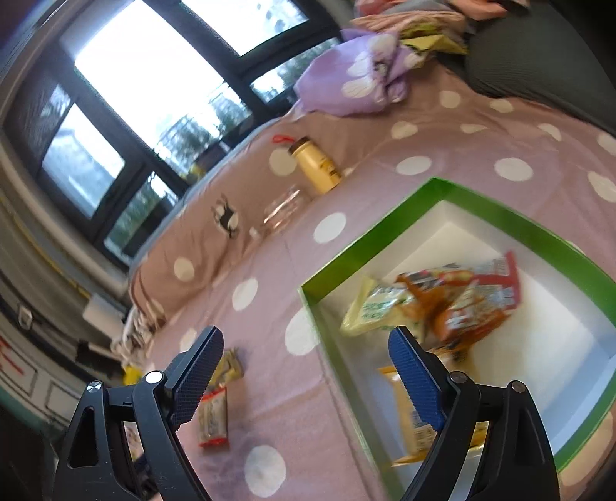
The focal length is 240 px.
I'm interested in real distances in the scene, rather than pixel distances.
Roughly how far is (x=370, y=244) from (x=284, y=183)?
37.2cm

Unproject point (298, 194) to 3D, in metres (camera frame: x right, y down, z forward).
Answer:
(-0.019, -0.162, 0.542)

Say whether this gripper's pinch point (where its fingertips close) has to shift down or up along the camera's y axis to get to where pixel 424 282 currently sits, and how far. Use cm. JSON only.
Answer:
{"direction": "up", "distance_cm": 2.2}

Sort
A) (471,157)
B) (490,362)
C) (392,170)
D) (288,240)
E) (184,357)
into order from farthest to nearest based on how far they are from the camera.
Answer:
(288,240)
(392,170)
(471,157)
(490,362)
(184,357)

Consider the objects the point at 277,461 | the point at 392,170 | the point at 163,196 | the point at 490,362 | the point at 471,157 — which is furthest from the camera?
the point at 163,196

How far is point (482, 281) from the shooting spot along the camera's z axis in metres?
0.173

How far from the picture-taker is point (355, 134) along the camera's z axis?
49.6 cm

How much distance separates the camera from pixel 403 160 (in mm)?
410

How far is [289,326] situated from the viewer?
12.97 inches

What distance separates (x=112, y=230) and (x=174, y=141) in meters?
0.657

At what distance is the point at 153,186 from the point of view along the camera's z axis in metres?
1.069

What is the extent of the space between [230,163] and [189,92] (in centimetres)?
84.4

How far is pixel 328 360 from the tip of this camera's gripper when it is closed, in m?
0.062

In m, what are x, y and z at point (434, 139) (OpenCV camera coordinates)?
(0.273, -0.264, 0.402)

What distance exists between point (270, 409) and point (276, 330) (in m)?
0.119

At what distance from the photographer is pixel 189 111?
0.966 meters

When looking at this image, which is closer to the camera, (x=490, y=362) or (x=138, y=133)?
(x=490, y=362)

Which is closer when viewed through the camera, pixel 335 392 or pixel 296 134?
pixel 335 392

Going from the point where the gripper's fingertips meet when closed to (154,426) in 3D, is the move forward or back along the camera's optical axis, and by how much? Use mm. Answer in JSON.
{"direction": "back", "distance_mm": 85}

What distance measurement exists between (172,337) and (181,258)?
0.221 m

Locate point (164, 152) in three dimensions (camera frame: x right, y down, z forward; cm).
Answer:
(-76.3, -59.6, 100.9)

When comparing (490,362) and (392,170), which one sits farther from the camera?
(392,170)

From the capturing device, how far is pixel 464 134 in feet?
1.166

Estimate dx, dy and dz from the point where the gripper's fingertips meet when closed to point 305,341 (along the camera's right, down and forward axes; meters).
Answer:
(-0.002, 0.063, 0.165)

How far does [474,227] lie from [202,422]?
0.463 m

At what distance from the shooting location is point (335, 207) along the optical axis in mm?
448

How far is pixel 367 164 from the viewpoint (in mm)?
482
